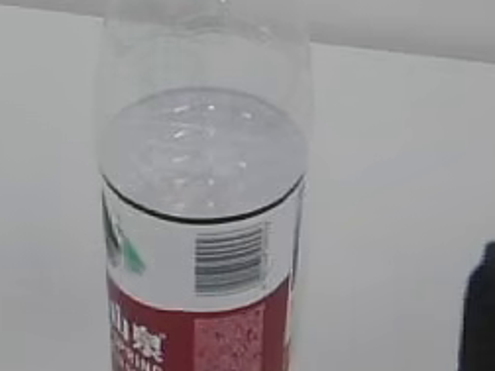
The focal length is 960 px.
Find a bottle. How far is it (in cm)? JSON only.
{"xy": [203, 73], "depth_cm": 25.2}
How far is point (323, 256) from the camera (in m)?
0.430
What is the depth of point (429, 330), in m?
0.394
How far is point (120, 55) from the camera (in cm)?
25.9
